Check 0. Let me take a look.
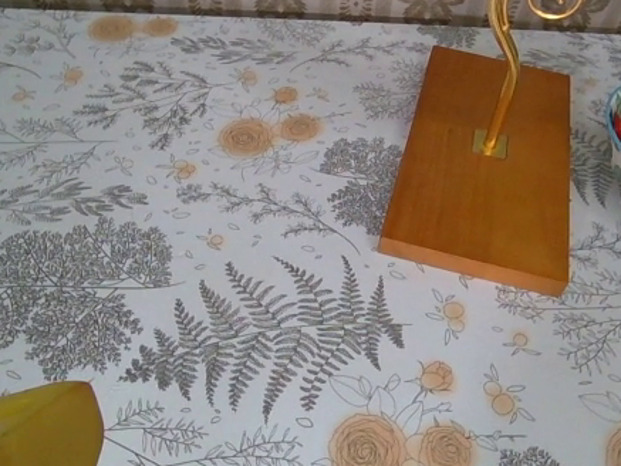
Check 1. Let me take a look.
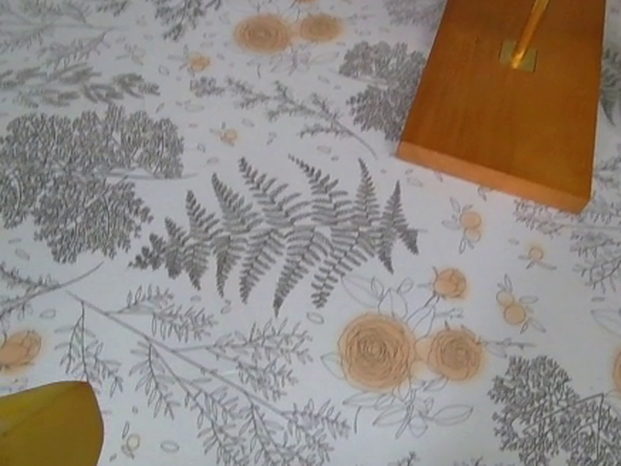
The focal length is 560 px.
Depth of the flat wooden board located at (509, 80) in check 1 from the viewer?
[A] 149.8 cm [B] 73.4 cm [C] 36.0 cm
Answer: [C] 36.0 cm
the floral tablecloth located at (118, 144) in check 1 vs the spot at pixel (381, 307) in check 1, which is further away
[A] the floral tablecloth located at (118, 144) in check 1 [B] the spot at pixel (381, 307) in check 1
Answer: [A] the floral tablecloth located at (118, 144) in check 1
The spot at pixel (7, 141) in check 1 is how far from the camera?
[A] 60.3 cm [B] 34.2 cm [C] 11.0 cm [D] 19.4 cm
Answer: [B] 34.2 cm
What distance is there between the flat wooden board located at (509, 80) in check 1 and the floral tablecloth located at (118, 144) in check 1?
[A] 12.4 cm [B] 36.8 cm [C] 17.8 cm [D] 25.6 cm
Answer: [D] 25.6 cm
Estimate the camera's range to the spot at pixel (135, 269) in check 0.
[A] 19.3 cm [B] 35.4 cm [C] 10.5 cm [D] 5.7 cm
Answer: [B] 35.4 cm
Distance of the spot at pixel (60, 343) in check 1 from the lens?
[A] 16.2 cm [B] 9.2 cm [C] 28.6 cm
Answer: [C] 28.6 cm
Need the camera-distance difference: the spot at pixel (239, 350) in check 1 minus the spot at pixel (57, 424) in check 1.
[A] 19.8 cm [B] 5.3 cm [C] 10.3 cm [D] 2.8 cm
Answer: [A] 19.8 cm
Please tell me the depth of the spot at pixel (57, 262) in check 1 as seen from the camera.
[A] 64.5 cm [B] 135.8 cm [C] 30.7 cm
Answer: [C] 30.7 cm
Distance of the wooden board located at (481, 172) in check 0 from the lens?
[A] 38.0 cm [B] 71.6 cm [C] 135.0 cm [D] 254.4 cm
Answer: [A] 38.0 cm
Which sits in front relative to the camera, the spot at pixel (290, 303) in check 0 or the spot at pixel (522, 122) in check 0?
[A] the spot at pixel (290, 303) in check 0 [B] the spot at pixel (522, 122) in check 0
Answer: [A] the spot at pixel (290, 303) in check 0
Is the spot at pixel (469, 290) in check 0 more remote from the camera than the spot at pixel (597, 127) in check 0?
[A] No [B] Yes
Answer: [A] No
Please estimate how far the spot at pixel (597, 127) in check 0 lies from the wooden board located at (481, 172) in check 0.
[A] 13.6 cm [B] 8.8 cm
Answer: [A] 13.6 cm
